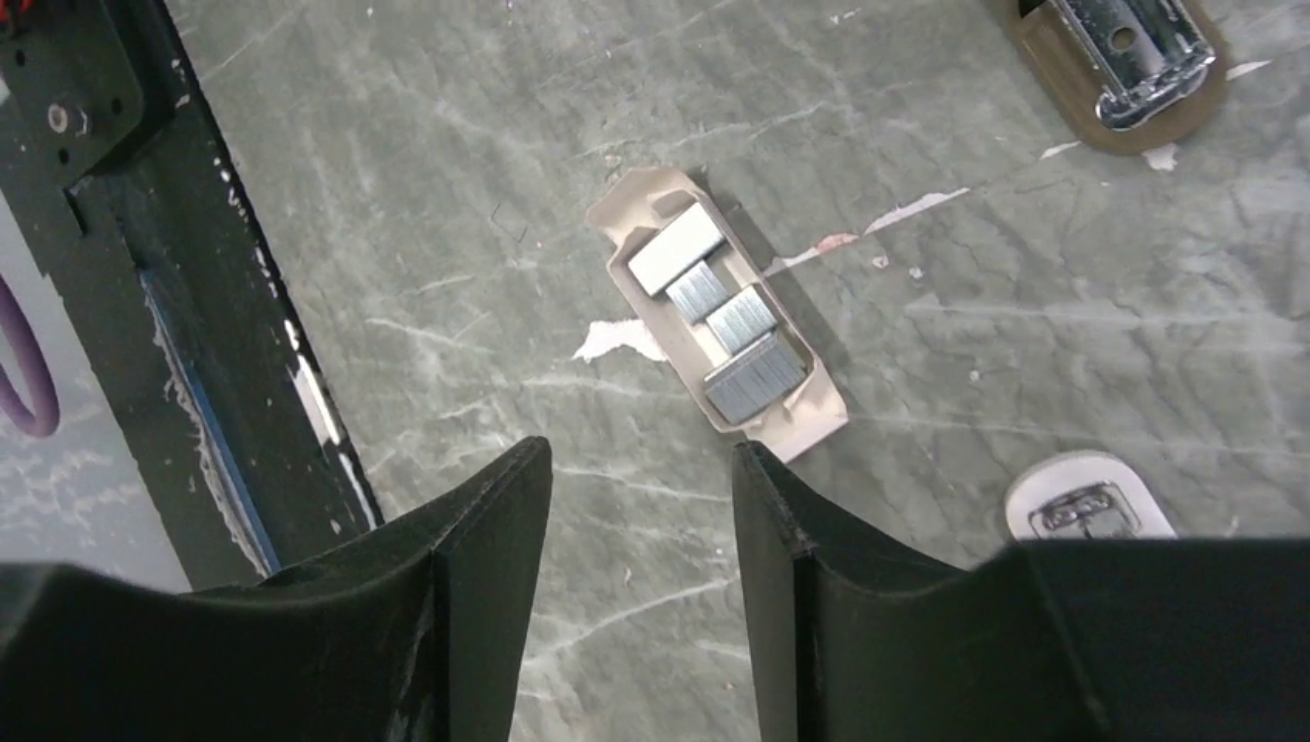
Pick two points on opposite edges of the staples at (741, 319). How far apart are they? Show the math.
Physical size ≈ 1.6 cm
Endpoints: (717, 337), (766, 303)
Apparent size = √((766 − 717)² + (337 − 303)²) = 60 px
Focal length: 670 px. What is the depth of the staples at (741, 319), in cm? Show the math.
Depth = focal length × physical size ÷ apparent size = 670 × 1.6 ÷ 60 = 17.9 cm
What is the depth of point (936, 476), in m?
0.172
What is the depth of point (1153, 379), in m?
0.150
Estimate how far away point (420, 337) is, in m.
0.225
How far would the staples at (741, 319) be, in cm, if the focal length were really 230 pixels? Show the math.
Depth = focal length × physical size ÷ apparent size = 230 × 1.6 ÷ 60 = 6.1 cm
